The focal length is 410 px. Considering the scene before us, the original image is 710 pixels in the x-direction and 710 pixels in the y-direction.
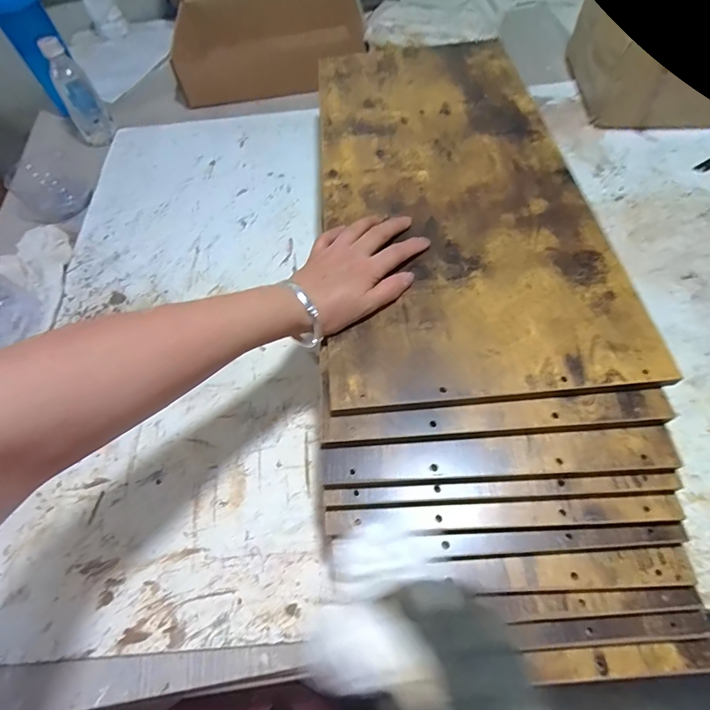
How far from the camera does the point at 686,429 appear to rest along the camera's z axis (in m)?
0.422

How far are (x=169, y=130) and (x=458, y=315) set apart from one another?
0.733 metres

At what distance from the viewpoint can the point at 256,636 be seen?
359mm

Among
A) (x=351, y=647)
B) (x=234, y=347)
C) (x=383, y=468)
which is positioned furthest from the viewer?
(x=383, y=468)

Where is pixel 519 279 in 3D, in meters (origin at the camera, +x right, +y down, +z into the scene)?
(0.152, -0.070, 0.383)

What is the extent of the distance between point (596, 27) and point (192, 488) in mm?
936

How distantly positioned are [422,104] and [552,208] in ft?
0.795

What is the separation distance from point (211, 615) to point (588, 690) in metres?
1.193

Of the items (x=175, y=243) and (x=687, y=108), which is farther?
(x=687, y=108)

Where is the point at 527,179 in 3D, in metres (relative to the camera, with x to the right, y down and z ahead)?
(0.189, -0.192, 0.453)

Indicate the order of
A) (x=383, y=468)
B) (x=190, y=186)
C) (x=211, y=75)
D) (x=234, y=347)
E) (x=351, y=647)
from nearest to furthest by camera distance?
1. (x=351, y=647)
2. (x=234, y=347)
3. (x=383, y=468)
4. (x=190, y=186)
5. (x=211, y=75)

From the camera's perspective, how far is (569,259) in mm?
391

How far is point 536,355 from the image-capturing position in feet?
1.115

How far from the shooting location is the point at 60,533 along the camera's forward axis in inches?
16.58

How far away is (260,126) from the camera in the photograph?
751 mm

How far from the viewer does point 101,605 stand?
0.381m

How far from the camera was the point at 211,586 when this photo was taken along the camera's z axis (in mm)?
381

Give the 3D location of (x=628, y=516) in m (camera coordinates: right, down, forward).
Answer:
(0.211, 0.124, 0.319)

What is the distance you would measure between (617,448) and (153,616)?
422mm

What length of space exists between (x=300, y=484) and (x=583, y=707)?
1175 mm

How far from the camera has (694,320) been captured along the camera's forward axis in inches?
19.22

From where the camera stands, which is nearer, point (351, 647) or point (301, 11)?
point (351, 647)
